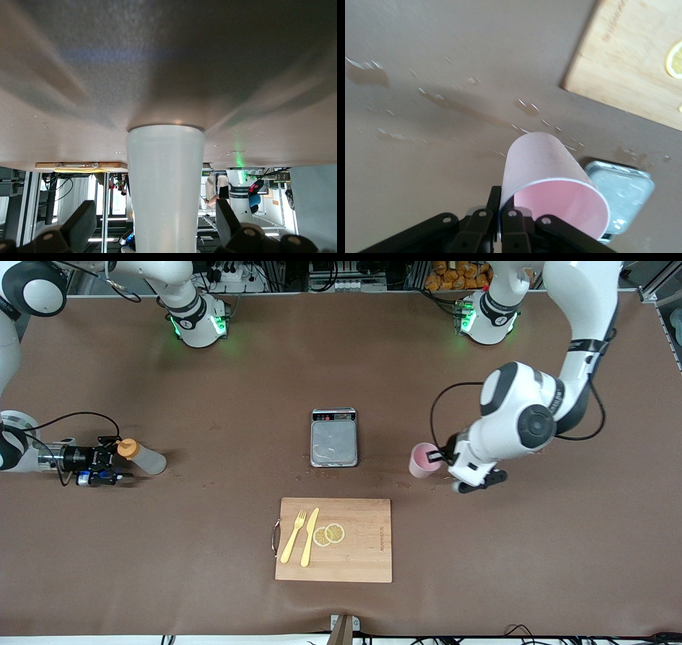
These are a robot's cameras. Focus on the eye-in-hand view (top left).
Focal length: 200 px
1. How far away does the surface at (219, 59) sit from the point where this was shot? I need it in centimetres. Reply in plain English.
It's about 7.0 cm away.
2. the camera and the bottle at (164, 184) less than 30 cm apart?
yes
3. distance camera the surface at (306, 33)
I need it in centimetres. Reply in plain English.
5.8 cm, roughly.
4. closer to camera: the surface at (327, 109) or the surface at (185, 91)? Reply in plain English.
It's the surface at (185, 91).
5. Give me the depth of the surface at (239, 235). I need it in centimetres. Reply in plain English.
Its depth is about 10.2 cm.
